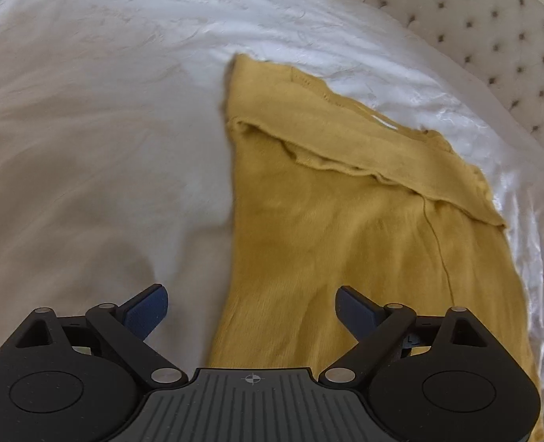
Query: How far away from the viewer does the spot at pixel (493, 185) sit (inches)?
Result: ~17.9 inches
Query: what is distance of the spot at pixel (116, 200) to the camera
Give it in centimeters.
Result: ~16.1 centimeters
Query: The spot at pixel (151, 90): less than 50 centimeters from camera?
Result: yes
